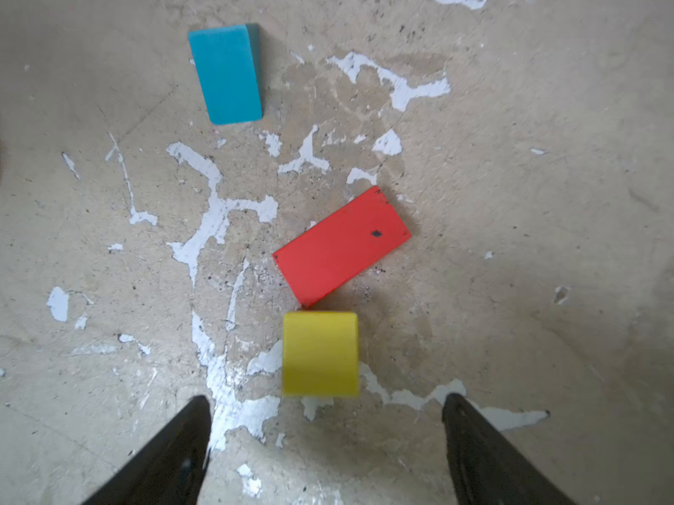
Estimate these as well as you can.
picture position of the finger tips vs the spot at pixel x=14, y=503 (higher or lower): higher
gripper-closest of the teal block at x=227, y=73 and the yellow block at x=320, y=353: the yellow block
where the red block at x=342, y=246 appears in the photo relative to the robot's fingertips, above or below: above
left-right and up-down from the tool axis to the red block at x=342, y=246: right: 0 inches / up: 1 inch
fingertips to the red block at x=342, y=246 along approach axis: 2 inches
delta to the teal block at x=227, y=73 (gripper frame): left: 2 inches / up: 4 inches / forward: 4 inches
